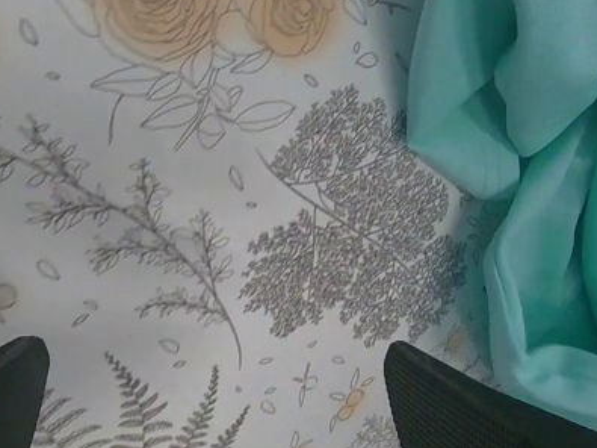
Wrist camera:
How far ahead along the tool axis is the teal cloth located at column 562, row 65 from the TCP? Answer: 0.069 meters
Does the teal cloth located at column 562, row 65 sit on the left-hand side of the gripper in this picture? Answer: no
